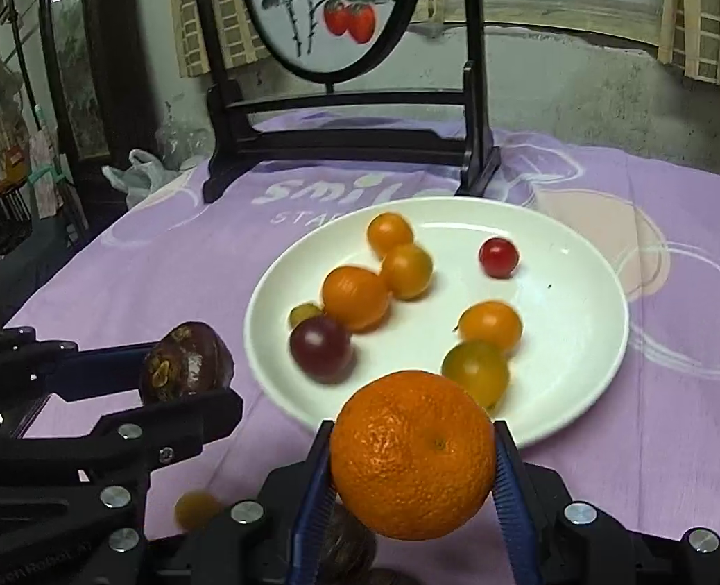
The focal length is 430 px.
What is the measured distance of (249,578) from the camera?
0.061 m

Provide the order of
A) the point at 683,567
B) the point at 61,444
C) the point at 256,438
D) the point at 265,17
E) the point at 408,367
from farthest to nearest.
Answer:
the point at 265,17 > the point at 408,367 > the point at 256,438 > the point at 61,444 > the point at 683,567

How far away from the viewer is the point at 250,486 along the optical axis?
22.2cm

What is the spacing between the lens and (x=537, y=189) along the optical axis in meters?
0.405

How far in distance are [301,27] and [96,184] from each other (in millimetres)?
1567

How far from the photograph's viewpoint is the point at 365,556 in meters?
0.173

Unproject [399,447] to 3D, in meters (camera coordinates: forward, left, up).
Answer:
(0.091, -0.008, -0.035)

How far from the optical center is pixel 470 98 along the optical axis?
37.1 centimetres

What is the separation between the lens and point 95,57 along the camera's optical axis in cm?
114.9

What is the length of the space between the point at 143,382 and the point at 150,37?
1.667m

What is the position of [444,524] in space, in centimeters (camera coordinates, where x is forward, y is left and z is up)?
(8.8, -1.9, -5.4)

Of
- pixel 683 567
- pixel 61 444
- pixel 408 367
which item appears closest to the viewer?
pixel 683 567

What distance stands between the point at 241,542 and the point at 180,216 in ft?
1.692

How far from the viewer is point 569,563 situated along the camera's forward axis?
0.193 feet

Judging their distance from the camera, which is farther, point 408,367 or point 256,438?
point 408,367

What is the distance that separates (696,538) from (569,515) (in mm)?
28

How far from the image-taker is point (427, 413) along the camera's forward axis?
9.7 cm

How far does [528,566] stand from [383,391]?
5.5 centimetres

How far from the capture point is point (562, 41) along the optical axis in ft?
2.547

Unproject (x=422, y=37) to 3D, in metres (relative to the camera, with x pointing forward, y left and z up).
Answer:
(0.930, -0.134, 0.645)

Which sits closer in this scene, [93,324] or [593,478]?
[593,478]

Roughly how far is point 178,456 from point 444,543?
138 millimetres
